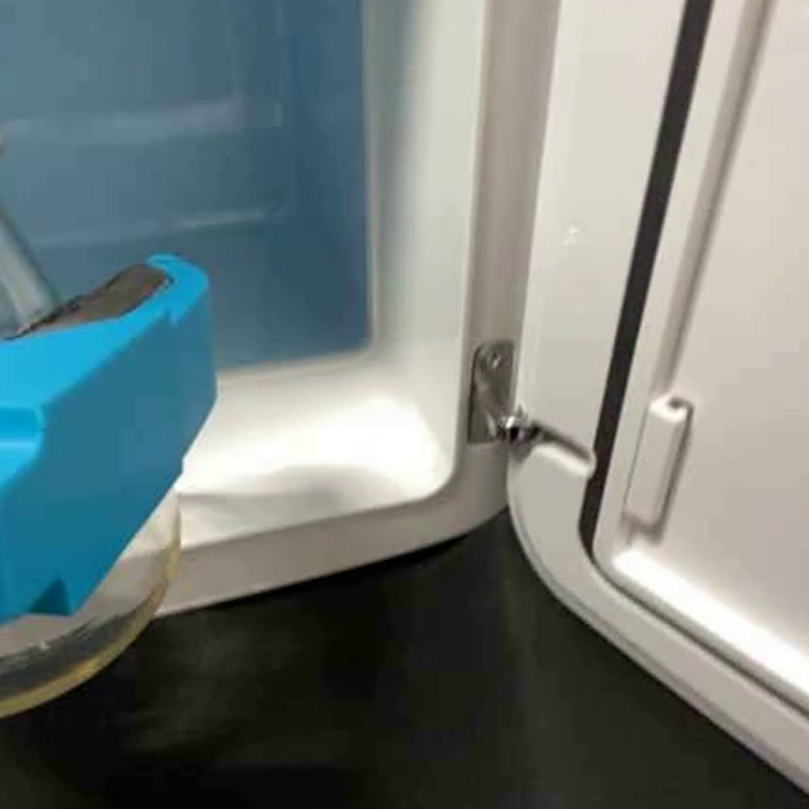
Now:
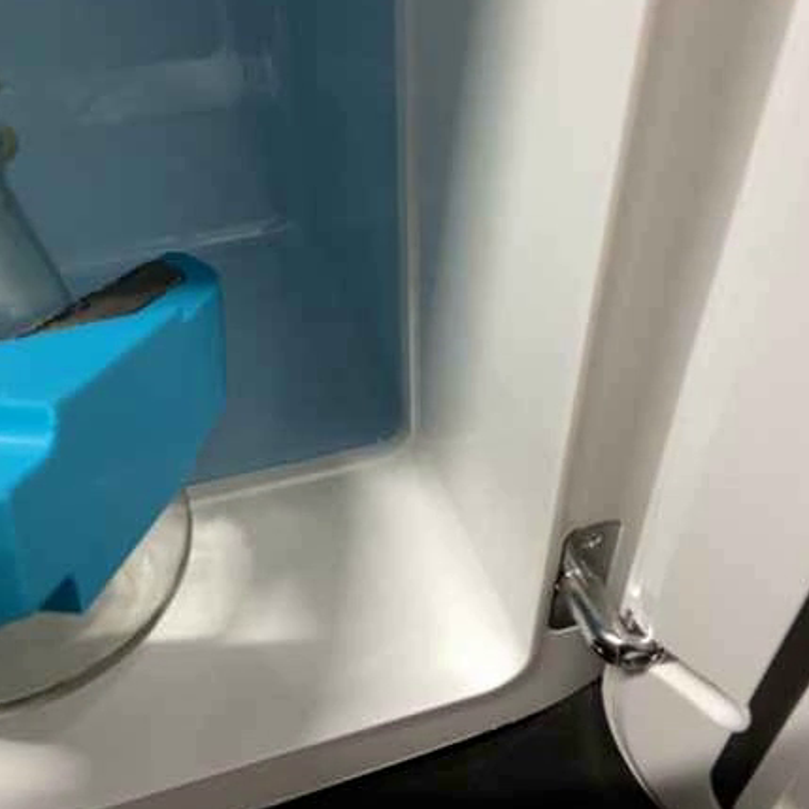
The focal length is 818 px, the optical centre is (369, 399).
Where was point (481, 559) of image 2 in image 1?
[423, 410]
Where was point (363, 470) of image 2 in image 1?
[337, 368]
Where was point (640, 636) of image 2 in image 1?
[525, 418]
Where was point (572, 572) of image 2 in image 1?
[481, 388]
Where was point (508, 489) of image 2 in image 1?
[437, 333]
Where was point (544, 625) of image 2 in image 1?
[463, 438]
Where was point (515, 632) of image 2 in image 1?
[442, 451]
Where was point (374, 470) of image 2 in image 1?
[346, 368]
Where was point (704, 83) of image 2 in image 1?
out of view
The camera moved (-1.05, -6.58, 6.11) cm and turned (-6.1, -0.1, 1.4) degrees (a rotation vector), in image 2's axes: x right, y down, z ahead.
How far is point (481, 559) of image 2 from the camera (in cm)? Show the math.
Match in image 1: (423, 410)
Lens distortion: small
With the camera's turn undone = (423, 410) rotated by (6.1, 0.1, -1.4) degrees = (424, 321)
Shift in y = 321 − 559 = -238 px
Pixels from centre = 321 − 399 = -78 px
Depth = (focal length × move down − pixels from centre × move ahead) / shift = (818 × (-6.58) − (-78) × 6.11) / (-238) = (-5382.44 − (-476.58)) / (-238) = -4905.86 / (-238) = 20.6 cm
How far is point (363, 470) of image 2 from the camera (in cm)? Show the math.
Match in image 1: (337, 368)
Lens distortion: small
With the camera's turn undone = (337, 368) rotated by (6.1, 0.1, -1.4) degrees = (336, 281)
Shift in y = 281 − 470 = -189 px
Pixels from centre = 281 − 399 = -118 px
Depth = (focal length × move down − pixels from centre × move ahead) / shift = (818 × (-6.58) − (-118) × 6.11) / (-189) = (-5382.44 − (-720.98)) / (-189) = -4661.46 / (-189) = 24.7 cm
